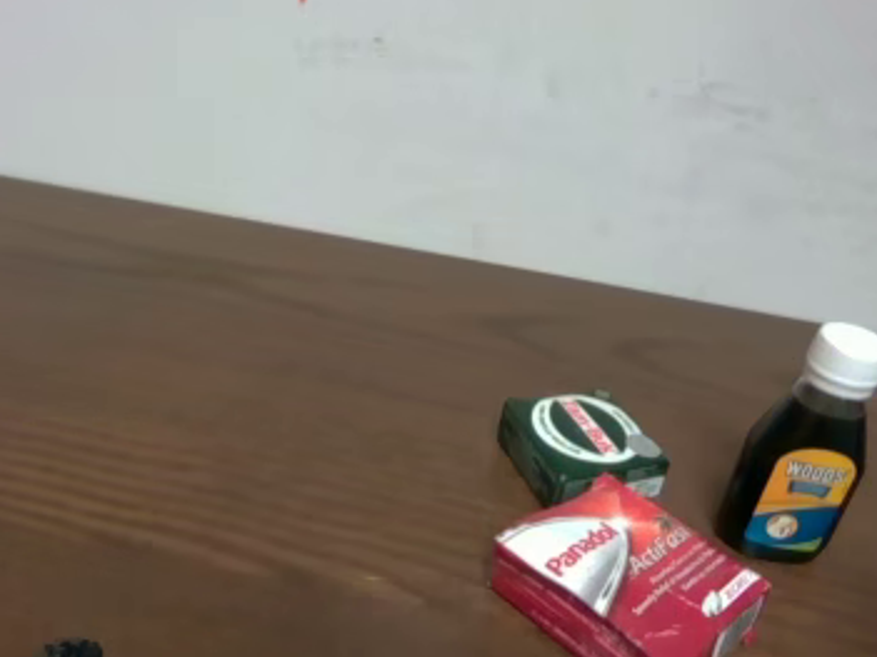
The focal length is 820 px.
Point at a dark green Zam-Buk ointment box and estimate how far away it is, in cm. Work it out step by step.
Location: (575, 440)
Edges: (509, 453), (656, 444)
Span in pixels = √((656 − 509)² + (453 − 444)²) = 147 px
Actual span ≈ 7.2 cm
Depth = focal length × actual span / span in pixels = 820 × 7.2 / 147 = 40.2 cm
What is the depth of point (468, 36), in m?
0.532
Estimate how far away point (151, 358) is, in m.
0.445
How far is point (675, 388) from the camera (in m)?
0.499
